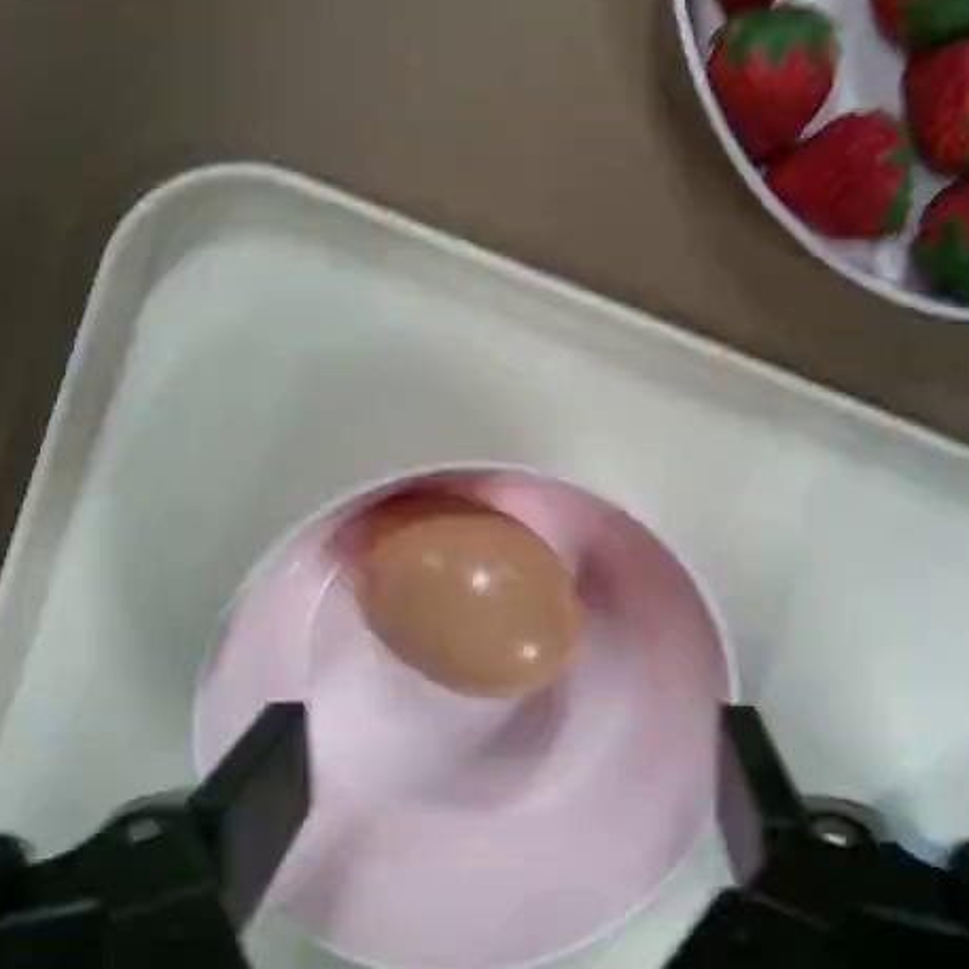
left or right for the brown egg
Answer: Left.
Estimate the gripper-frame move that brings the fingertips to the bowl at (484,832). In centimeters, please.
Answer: Left 1.2 cm, then down 4.8 cm, then forward 4.8 cm.
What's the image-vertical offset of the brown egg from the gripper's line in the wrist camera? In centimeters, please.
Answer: Up 2.4 cm.
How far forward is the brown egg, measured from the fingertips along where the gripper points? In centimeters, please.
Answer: About 1.4 cm.
